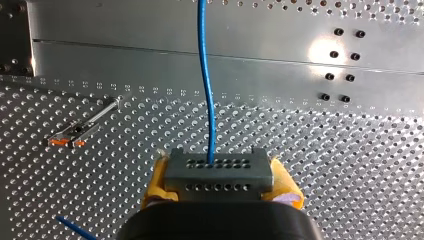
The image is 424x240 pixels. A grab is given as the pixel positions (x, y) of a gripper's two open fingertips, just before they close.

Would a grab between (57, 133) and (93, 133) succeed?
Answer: No

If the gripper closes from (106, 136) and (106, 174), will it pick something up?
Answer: No

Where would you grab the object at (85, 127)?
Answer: [[72, 111], [72, 153]]

